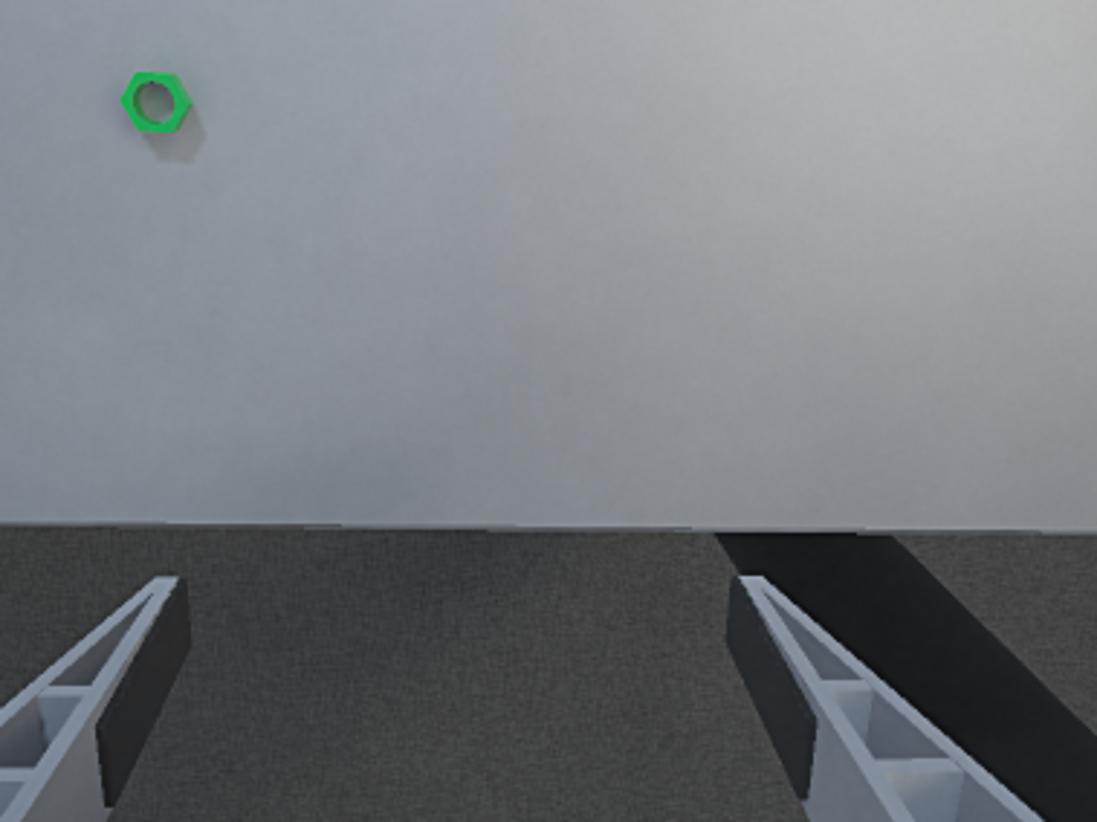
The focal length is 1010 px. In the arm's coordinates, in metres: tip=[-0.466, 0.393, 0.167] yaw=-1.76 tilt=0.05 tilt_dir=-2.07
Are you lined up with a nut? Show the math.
Nut: pixel (137, 111)
Going straight down, the gripper lands at: (443, 419)
Error right in the image ≈ -0.052 m
Error up in the image ≈ 0.057 m
Image right, in the arm's axes = (cos(yaw), sin(yaw)) = (cos(-1.76), sin(-1.76)) = (-0.188, -0.982)
Image up, in the arm's axes = (-sin(yaw), cos(yaw)) = (0.982, -0.188)
Move = error right * image right + error up * image up = -0.052 * (-0.188, -0.982) + 0.057 * (0.982, -0.188) = (0.066, 0.040) m
New position = tip + move = (-0.466, 0.393) + (0.066, 0.040) = (-0.400, 0.433) m
Length of the move = sqrt(0.066^2 + 0.040^2) = 0.077 m
Lined up (within 0.02 m)? 0.077 >= 0.02, so no
